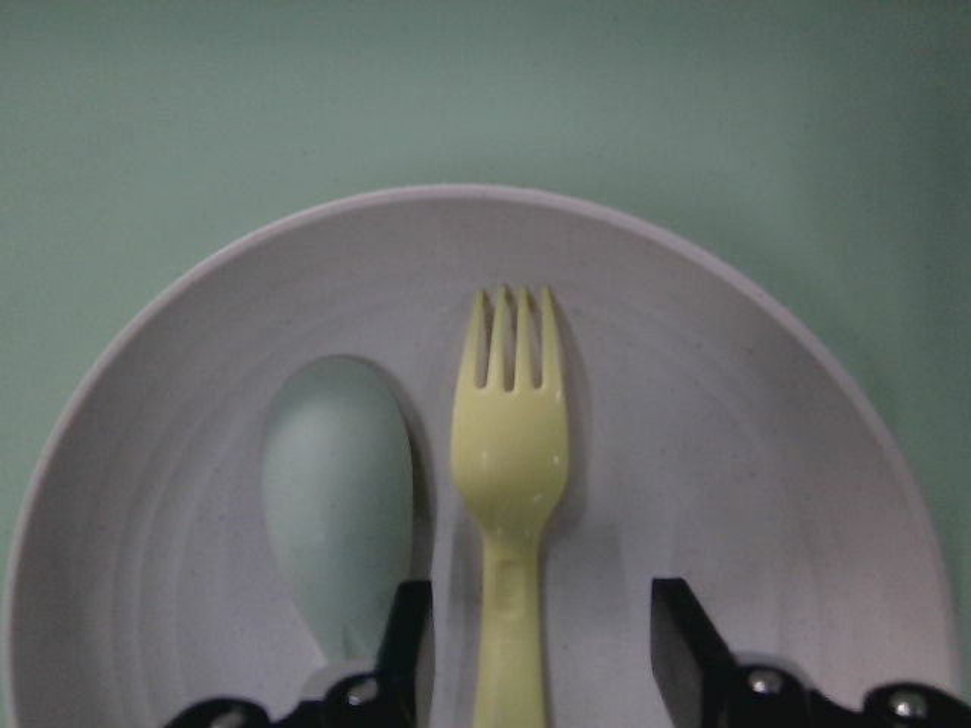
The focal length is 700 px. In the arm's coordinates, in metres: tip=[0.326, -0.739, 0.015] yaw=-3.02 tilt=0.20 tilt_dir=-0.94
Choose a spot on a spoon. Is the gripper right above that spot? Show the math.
Spoon: pixel (337, 484)
Where the gripper would land: (541, 619)
Offset right in the image ≈ -0.043 m
Offset up in the image ≈ 0.032 m
Image right, in the arm's axes = (cos(yaw), sin(yaw)) = (cos(-3.02), sin(-3.02)) = (-0.993, -0.121)
Image up, in the arm's axes = (-sin(yaw), cos(yaw)) = (0.121, -0.993)
Move = offset right · image right + offset up · image up = -0.043 · (-0.993, -0.121) + 0.032 · (0.121, -0.993) = (0.047, -0.027) m
New position = tip + move = (0.326, -0.739) + (0.047, -0.027) = (0.373, -0.766) m
Distance to move = √(0.047² + (-0.027)²) = 0.054 m
Lined up (within 0.02 m)? 0.054 ≥ 0.02, so no
